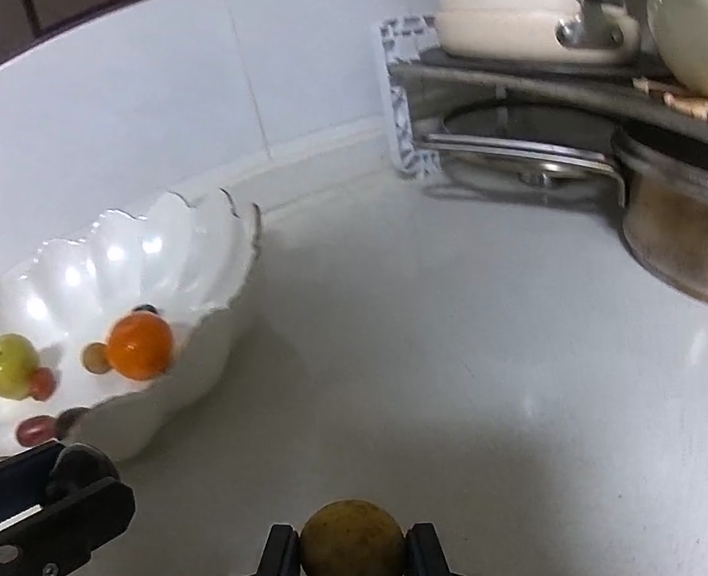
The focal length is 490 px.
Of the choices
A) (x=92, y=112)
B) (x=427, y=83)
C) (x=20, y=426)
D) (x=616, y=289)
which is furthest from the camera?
(x=427, y=83)

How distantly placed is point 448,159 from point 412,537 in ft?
1.52

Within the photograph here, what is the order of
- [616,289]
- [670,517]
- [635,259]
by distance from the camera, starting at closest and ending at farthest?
[670,517] < [616,289] < [635,259]

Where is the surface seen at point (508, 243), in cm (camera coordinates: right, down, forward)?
(11.8, -3.8, 36.7)

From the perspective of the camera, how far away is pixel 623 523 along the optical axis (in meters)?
0.17

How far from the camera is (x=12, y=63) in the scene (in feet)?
1.06

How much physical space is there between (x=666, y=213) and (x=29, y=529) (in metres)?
0.36

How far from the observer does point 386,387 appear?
25.7cm

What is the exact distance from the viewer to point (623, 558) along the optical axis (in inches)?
6.05

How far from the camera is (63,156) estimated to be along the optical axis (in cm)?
38.4

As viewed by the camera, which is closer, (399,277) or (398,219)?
(399,277)

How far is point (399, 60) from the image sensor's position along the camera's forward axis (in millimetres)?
422

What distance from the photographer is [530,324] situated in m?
0.28

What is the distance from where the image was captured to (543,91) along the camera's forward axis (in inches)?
11.82

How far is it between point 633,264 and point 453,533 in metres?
0.25

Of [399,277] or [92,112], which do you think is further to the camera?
[92,112]

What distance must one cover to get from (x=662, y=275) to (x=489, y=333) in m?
0.14

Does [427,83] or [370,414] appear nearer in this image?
[370,414]

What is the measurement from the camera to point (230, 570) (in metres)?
0.18

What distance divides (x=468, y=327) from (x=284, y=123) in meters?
0.30

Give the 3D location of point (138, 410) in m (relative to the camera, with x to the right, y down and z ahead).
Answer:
(-0.096, 0.051, 0.199)

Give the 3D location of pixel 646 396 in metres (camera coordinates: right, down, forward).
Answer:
(0.154, 0.049, 0.221)

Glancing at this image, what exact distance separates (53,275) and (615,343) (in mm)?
432
